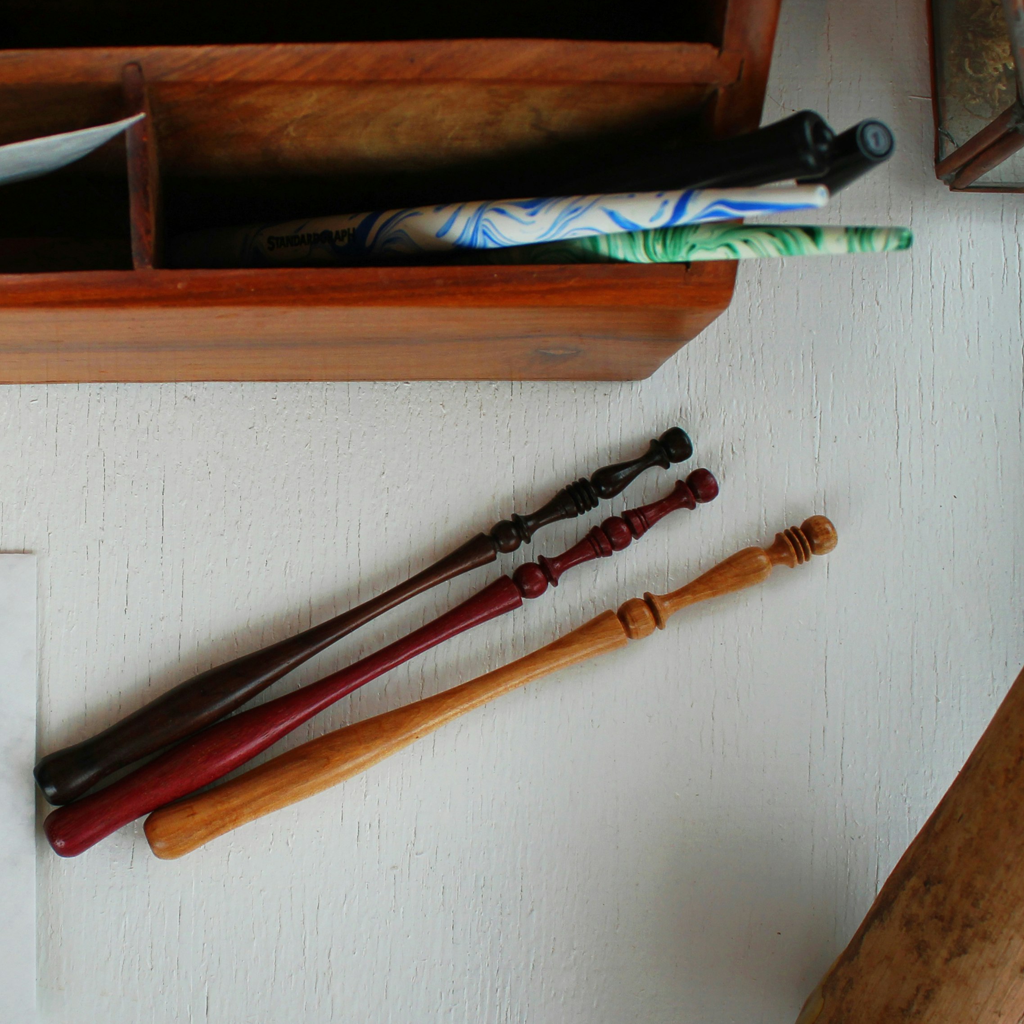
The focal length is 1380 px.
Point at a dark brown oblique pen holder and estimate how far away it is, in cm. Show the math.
Pixel: (303, 646)
Opposite edges: (36, 782), (685, 437)
Size in the image = sqrt((685 - 36)^2 + (782 - 437)^2) = 735 px
Real size ≈ 18.6 cm
Depth = focal length * real size / size in the image = 1380 * 18.6 / 735 = 34.9 cm
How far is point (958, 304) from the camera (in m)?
0.391
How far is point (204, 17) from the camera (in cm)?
33.5
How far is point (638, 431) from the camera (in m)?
0.380
